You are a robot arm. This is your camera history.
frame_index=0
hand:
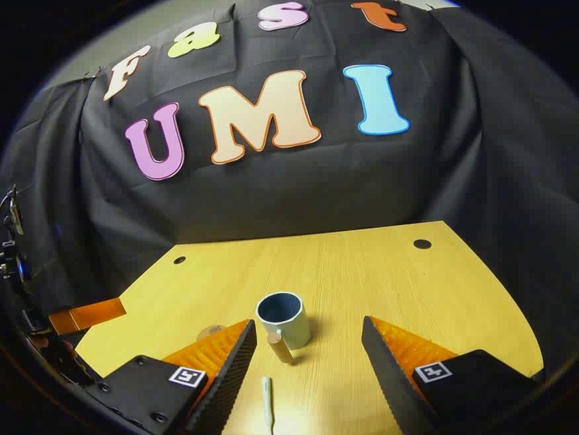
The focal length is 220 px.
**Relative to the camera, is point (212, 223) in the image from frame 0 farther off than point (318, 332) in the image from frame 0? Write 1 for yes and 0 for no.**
1

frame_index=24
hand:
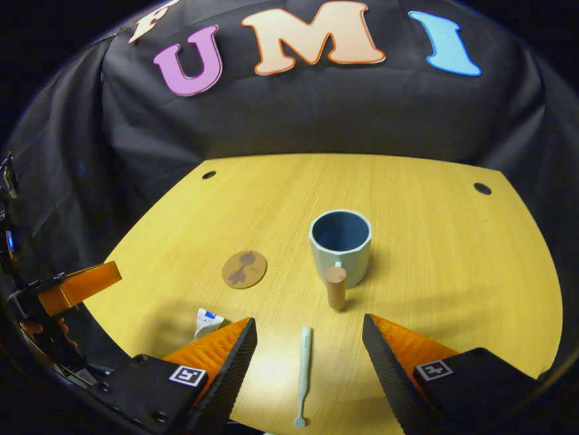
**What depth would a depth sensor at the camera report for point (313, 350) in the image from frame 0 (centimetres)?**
29.7

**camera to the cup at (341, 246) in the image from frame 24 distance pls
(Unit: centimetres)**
32.5

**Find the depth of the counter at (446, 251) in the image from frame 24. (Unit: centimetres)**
29.0

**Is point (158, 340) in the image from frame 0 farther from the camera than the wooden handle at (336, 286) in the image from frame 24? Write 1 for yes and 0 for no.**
1

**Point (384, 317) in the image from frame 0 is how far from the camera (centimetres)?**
32.6

